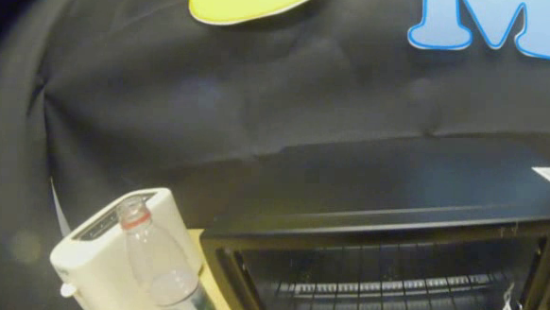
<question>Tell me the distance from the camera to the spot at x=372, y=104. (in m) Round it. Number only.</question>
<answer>0.49</answer>
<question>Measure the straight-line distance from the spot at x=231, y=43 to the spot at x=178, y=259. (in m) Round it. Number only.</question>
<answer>0.42</answer>
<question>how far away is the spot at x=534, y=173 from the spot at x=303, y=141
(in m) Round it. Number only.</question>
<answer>0.38</answer>
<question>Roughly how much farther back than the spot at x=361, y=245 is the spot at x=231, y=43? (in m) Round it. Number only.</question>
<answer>0.34</answer>
